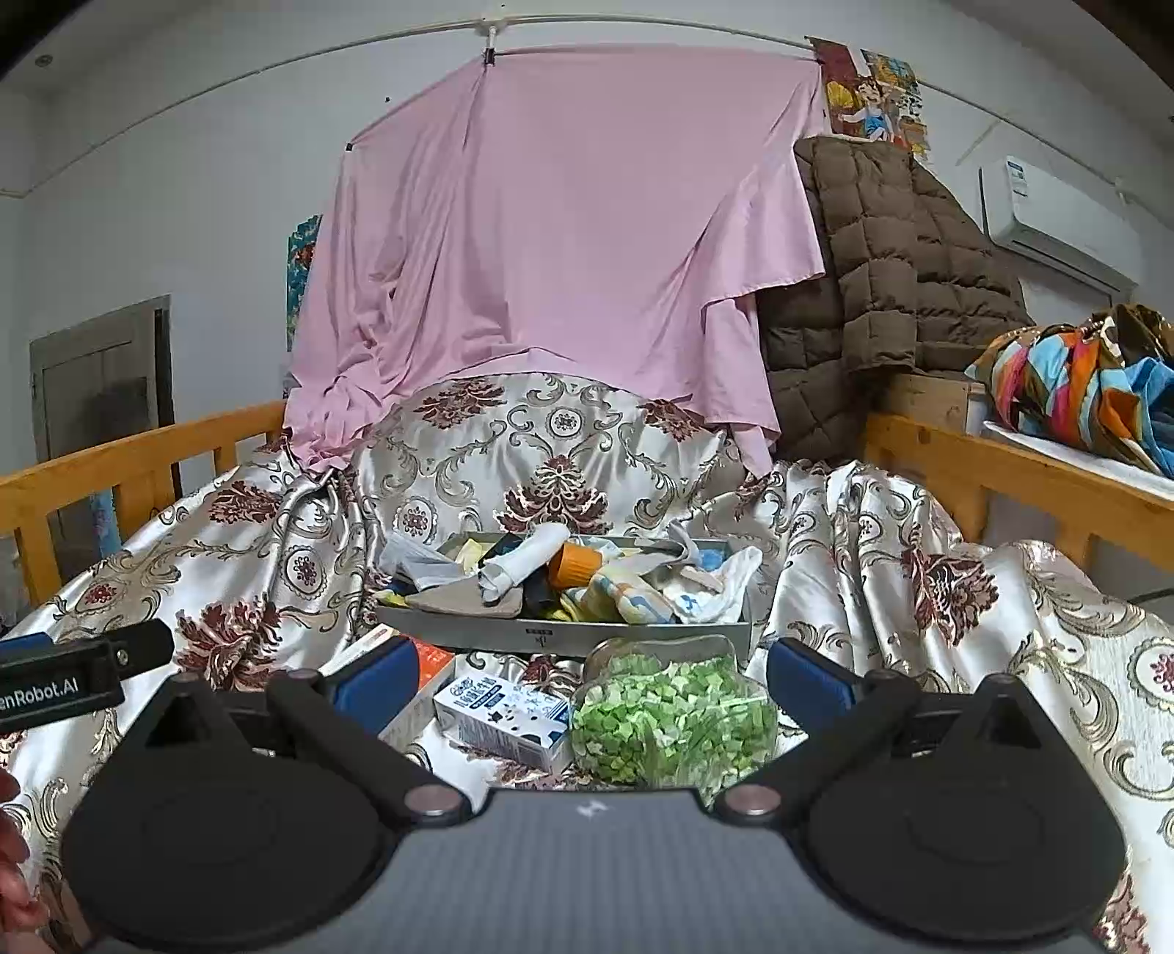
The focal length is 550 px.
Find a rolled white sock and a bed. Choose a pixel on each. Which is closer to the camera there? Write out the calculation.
Rolled white sock: pixel (525, 561), depth ≈ 52.1 cm
Bed: pixel (916, 587), depth ≈ 42.4 cm
Comparison: 42.4 < 52.1
Closer to the camera: bed
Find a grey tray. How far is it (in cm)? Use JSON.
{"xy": [573, 632], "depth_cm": 45.9}
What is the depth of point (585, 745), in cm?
35.0
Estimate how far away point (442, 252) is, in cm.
118.1
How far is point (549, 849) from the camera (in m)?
0.05
